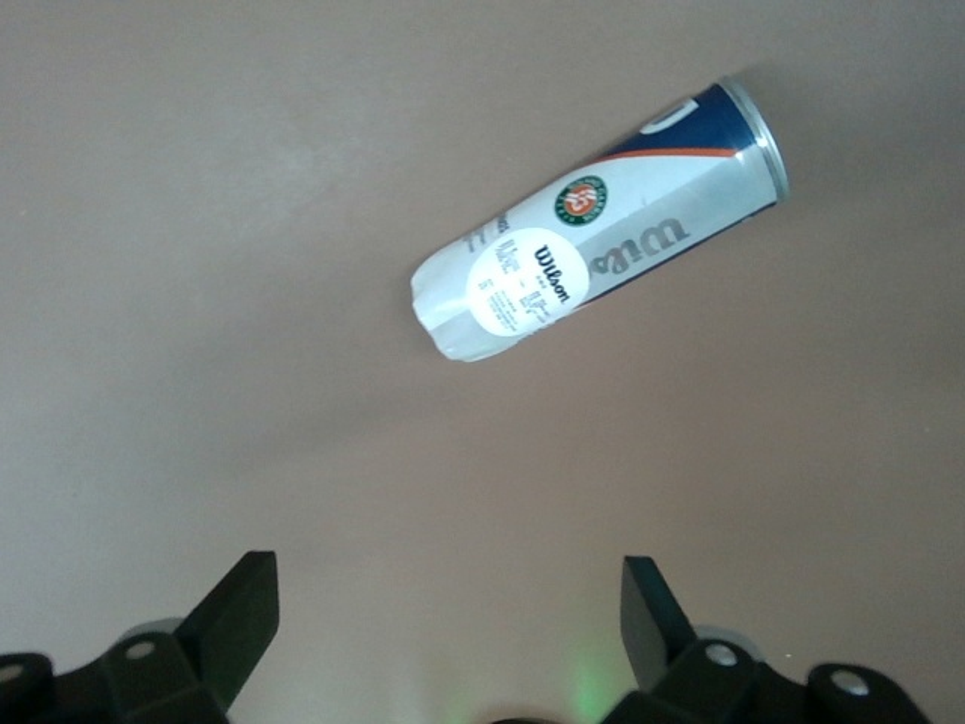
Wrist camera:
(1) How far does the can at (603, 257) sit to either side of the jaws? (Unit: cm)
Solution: 7.4 cm to the right.
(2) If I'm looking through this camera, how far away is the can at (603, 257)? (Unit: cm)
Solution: 32.1 cm.
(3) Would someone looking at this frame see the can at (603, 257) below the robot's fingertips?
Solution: No.
